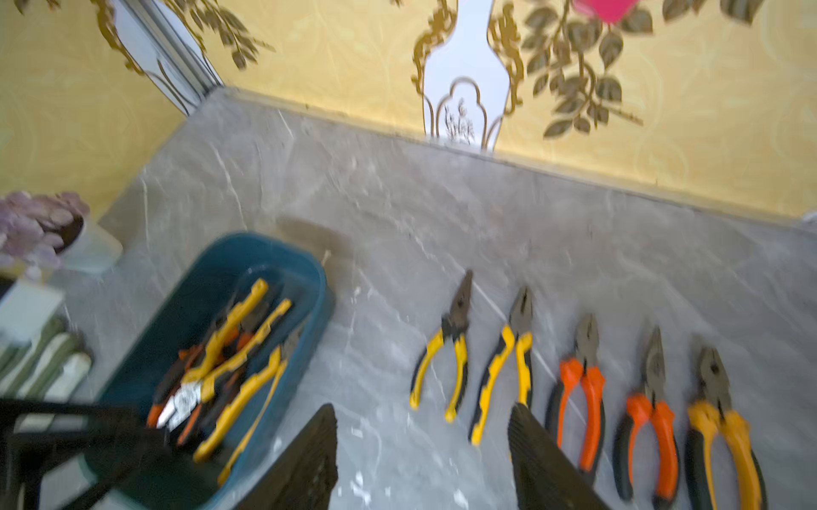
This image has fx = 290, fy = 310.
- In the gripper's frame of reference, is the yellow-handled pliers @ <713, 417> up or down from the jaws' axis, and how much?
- down: 0.172 m
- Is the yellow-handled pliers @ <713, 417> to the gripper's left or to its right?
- right
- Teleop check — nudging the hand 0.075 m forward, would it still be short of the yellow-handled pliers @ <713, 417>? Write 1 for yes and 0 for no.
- 1
